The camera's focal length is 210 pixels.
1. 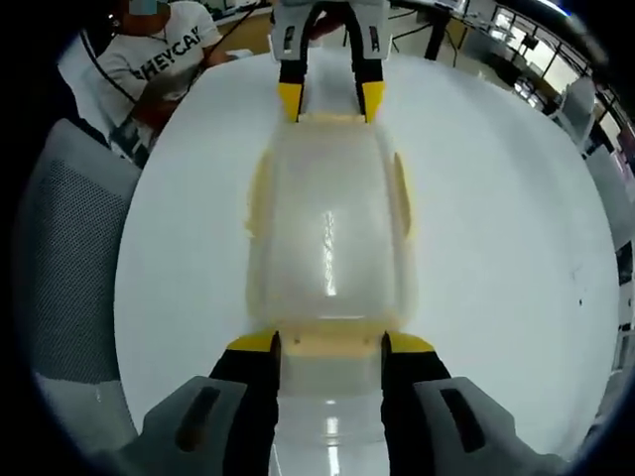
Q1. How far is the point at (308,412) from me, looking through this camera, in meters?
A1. It's about 0.106 m away.

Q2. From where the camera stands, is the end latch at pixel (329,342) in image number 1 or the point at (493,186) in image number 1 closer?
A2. The end latch at pixel (329,342) in image number 1 sits closer.

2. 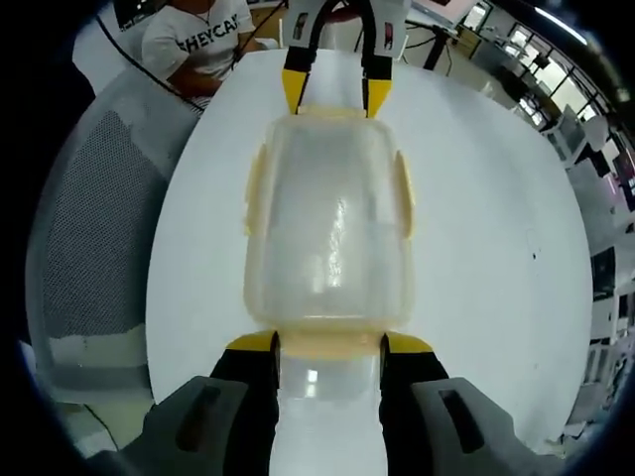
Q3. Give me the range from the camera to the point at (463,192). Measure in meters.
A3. It's 0.248 m away.

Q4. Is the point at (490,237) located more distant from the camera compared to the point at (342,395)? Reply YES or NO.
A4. YES

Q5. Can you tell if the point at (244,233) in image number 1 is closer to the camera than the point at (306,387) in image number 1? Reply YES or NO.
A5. NO

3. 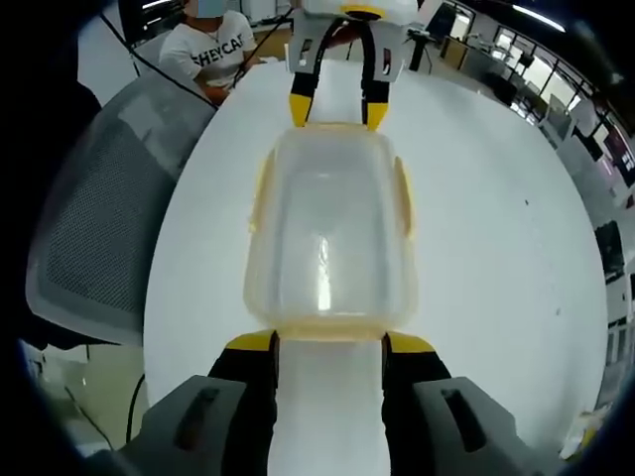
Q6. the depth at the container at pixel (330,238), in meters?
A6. Around 0.195 m.

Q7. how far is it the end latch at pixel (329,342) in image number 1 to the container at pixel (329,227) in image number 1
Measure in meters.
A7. About 0.076 m apart.

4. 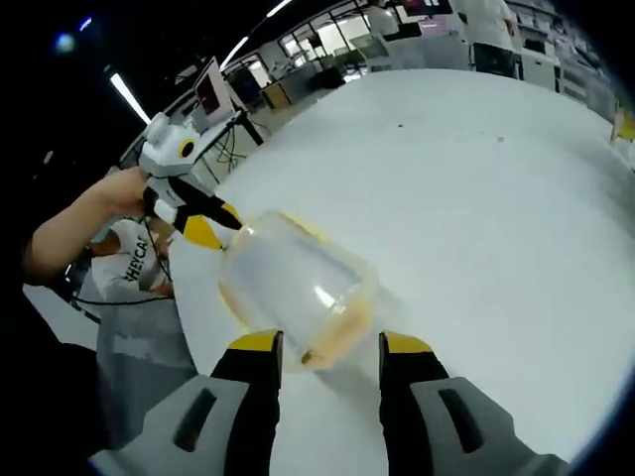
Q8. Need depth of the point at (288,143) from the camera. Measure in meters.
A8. It's about 0.564 m away.

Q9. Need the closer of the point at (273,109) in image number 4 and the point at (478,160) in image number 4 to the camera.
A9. The point at (478,160) in image number 4 is in front.

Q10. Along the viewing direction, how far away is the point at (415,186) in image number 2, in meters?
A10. The point at (415,186) in image number 2 sits about 0.242 m away.

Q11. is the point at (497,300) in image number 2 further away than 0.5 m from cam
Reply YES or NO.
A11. NO

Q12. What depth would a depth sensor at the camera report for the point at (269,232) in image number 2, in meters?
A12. That's 0.175 m.

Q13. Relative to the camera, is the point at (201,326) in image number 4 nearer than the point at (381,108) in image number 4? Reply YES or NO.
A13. YES

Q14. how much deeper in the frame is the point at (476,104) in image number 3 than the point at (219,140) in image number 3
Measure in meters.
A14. About 0.122 m.

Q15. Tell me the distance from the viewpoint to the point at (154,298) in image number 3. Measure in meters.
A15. I'd say 0.178 m.

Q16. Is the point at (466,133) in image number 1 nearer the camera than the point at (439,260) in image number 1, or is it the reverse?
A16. The point at (439,260) in image number 1, it seems.

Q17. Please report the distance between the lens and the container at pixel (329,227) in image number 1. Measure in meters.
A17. The depth is 0.145 m.

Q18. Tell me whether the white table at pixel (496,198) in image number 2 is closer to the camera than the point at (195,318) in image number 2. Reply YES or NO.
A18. NO

